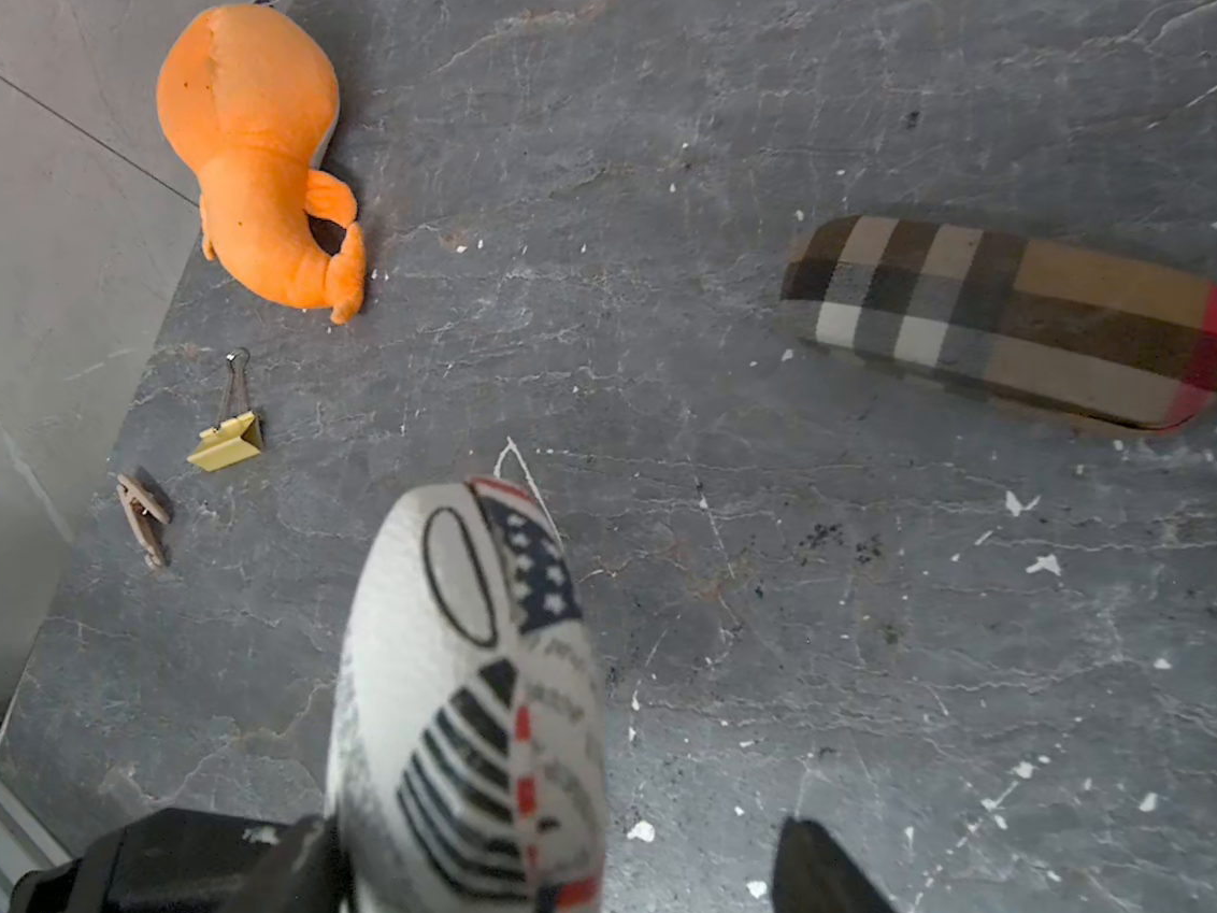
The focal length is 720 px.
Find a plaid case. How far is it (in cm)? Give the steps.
Position in the image: (1039, 323)
Edge pixels: (1000, 398), (1034, 239)
Span in the image = √((1034 - 1000)² + (398 - 239)²) = 163 px
Actual span ≈ 6.0 cm
Distance = focal length · actual span / span in the image = 720 · 6.0 / 163 = 26.5 cm
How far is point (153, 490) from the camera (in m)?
0.530
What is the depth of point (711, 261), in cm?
37.6
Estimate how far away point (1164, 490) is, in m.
0.272
